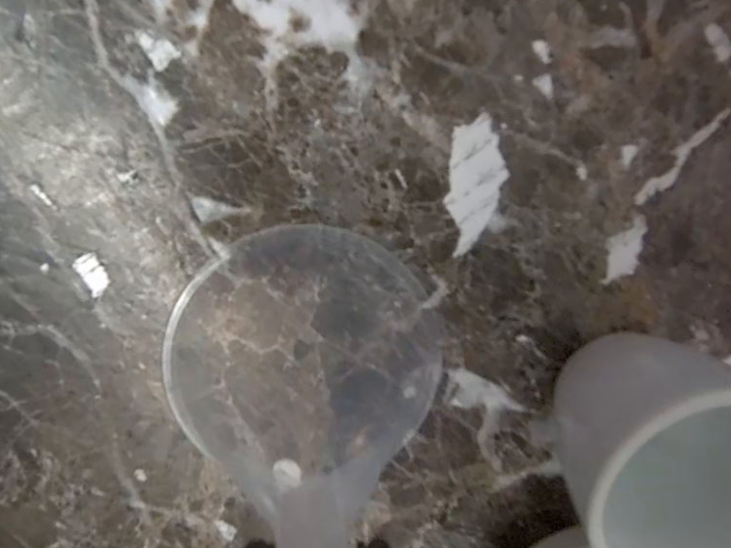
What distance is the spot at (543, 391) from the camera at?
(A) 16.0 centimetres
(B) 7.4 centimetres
A
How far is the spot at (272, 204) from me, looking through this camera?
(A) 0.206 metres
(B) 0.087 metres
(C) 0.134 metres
C
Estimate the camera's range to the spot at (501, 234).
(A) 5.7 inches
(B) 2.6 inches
A
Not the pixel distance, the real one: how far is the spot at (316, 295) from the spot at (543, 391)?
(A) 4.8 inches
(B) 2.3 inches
B
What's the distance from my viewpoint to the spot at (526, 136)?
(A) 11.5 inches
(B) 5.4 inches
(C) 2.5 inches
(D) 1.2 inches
B
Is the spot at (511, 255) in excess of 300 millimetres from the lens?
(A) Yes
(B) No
B
